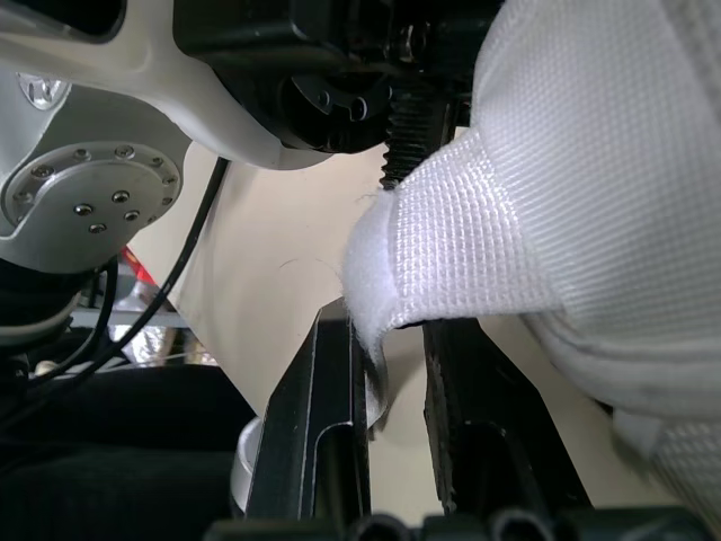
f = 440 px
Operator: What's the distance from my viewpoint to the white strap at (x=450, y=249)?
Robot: 55 millimeters.
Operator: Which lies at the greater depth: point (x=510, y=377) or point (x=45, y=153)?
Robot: Point (x=45, y=153).
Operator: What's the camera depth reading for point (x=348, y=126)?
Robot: 94 millimeters.
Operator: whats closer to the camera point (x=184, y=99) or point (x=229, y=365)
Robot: Point (x=184, y=99).
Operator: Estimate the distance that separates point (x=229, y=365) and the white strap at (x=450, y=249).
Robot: 184 millimeters.
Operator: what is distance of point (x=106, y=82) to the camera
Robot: 69 millimeters.
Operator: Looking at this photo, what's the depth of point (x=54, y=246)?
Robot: 144 millimeters.
